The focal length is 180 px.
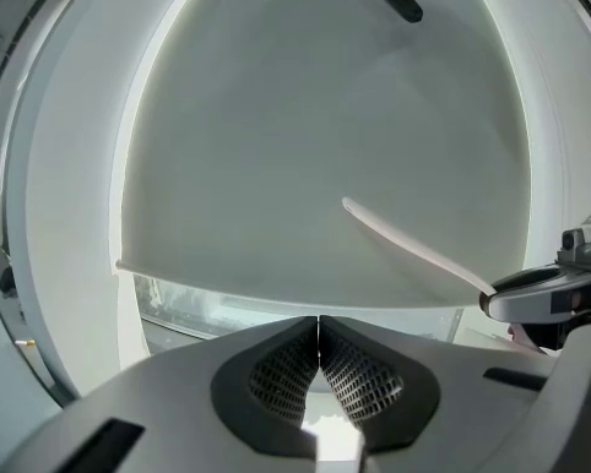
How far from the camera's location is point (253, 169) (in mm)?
246

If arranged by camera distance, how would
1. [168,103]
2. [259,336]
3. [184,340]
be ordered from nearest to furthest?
1. [259,336]
2. [168,103]
3. [184,340]

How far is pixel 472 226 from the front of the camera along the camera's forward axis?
21.6 cm

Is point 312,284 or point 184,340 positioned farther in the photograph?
point 184,340

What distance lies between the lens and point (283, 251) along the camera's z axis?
0.841ft

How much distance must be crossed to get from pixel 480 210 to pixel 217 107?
445 mm

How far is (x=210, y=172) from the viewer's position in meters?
0.25

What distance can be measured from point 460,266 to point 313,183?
26.5 cm

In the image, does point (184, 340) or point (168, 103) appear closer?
point (168, 103)

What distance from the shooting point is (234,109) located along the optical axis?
237 mm

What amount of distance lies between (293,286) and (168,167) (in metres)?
0.27

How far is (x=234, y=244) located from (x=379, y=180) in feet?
0.73

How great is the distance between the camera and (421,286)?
0.24 metres

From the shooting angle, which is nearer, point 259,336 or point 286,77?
point 259,336

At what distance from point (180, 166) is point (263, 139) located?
0.452ft

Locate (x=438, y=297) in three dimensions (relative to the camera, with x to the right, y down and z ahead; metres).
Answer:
(0.224, 0.101, 0.237)

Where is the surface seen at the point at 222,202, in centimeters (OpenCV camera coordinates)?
(-10.5, -4.7, 25.8)

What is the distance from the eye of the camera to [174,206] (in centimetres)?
26.9

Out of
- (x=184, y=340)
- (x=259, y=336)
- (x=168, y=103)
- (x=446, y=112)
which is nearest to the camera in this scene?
(x=259, y=336)

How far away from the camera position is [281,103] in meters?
0.23

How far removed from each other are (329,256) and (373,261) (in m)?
0.06

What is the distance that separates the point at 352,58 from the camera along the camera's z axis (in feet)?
0.67

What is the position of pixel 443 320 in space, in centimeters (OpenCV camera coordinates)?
(49.4, 29.7, 48.7)
